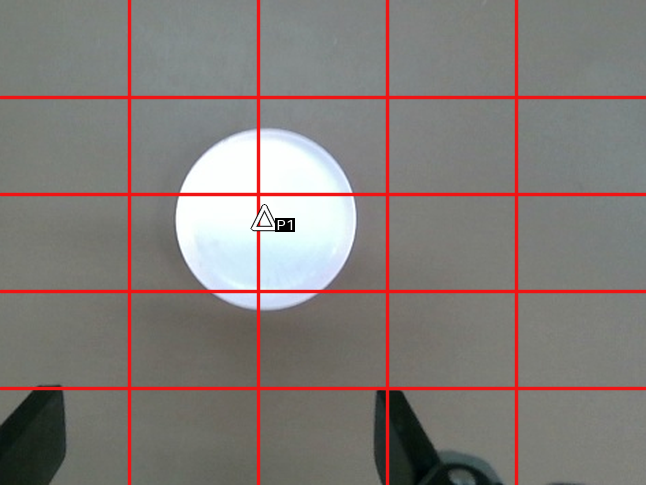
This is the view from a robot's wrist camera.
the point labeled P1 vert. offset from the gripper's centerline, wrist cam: up by 0.6 centimeters
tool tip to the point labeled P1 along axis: 39.4 centimeters
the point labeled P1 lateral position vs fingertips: right by 1.9 centimeters
